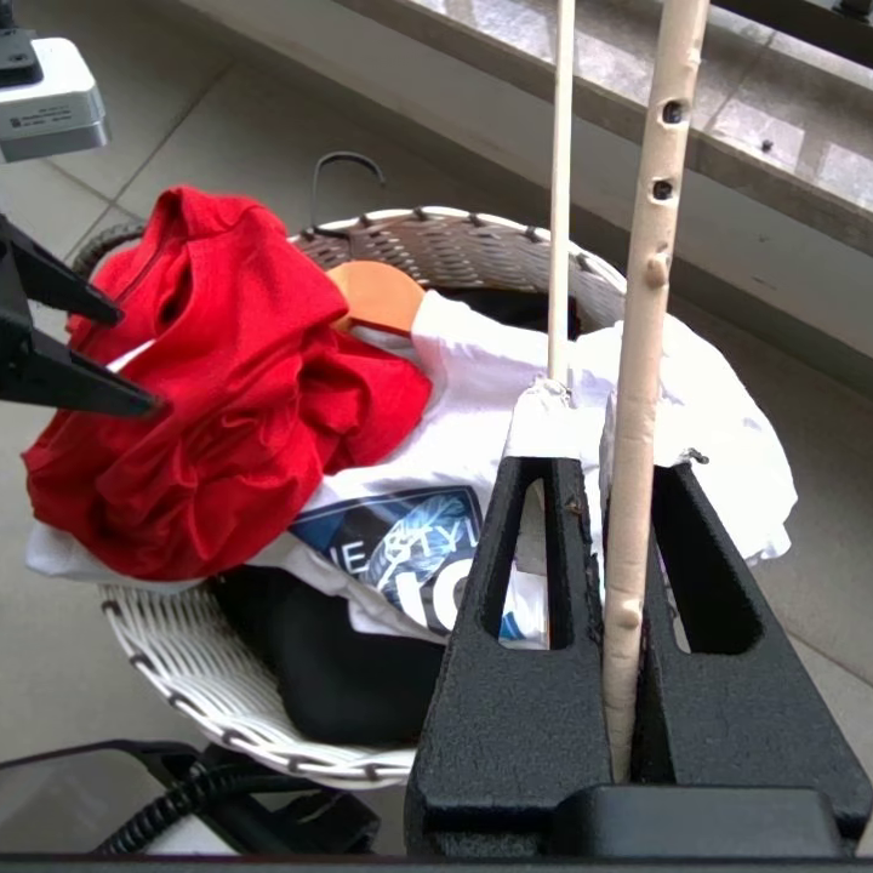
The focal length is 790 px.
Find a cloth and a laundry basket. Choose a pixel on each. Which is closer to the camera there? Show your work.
Cloth: pixel (175, 486), depth ≈ 39.7 cm
Laundry basket: pixel (466, 250), depth ≈ 52.6 cm
Compare the depths: 39.7 < 52.6
Answer: cloth
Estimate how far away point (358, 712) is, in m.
0.44
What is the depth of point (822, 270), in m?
0.62
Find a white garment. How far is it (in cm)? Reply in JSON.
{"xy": [380, 541], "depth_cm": 43.7}
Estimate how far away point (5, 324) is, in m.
0.28
